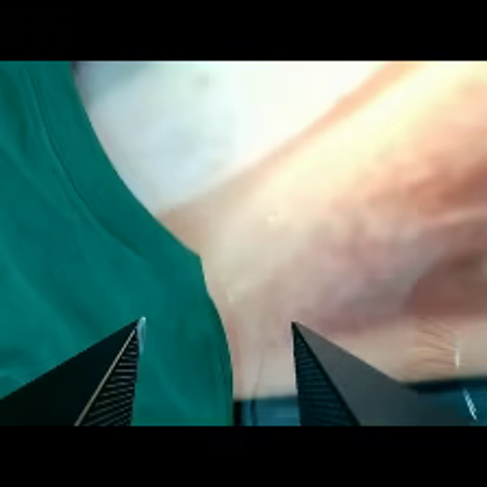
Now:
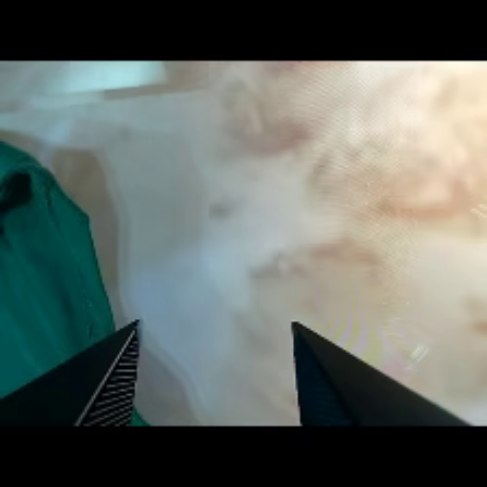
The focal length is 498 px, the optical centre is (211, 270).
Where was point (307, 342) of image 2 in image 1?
on the gripper
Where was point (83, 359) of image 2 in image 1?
on the gripper
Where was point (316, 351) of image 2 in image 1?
on the gripper
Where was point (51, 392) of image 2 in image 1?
on the gripper
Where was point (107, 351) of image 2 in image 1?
on the gripper
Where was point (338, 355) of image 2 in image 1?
on the gripper
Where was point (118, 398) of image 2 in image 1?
on the gripper
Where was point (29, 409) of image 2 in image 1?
on the gripper
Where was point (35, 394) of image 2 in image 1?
on the gripper
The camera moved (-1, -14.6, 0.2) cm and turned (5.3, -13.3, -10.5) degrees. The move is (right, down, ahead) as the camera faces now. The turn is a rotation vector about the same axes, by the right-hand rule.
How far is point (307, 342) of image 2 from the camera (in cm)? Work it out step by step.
In image 1: it moves with the camera, so can't triangulate
Depth by eye ≈ 15.3 cm
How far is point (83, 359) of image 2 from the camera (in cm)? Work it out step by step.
In image 1: it moves with the camera, so can't triangulate
Depth by eye ≈ 12.7 cm
